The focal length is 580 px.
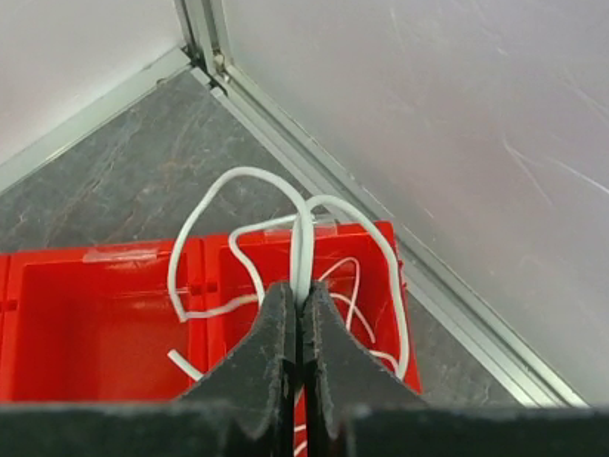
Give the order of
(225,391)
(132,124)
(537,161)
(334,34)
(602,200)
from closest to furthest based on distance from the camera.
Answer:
(225,391) → (602,200) → (537,161) → (334,34) → (132,124)

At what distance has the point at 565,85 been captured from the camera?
0.851 ft

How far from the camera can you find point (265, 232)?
1.196 ft

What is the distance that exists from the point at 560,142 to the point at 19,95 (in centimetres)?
39.5

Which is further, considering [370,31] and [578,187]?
[370,31]

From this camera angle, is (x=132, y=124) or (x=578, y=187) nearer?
(x=578, y=187)

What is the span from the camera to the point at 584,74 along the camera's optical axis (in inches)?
9.73

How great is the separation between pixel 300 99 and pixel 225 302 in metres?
0.213

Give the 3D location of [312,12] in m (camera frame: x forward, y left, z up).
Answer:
(0.389, -0.006, 0.145)

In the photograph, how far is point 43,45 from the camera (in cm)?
43.8

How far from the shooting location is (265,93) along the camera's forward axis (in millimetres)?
539

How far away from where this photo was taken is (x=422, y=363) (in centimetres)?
41.0

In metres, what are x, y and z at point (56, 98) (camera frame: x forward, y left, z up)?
(0.483, 0.207, 0.109)

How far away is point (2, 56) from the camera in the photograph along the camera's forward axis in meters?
0.421

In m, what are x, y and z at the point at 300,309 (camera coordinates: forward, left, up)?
(0.128, 0.001, -0.018)

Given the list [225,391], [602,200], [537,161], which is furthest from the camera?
[537,161]

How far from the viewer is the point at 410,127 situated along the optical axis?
15.21 inches

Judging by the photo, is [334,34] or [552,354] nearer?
[334,34]

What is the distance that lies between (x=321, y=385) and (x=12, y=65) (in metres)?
0.436

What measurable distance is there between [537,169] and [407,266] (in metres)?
0.171

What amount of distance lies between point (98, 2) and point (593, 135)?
1.211 feet

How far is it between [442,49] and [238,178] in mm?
210

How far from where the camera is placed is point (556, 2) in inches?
9.27
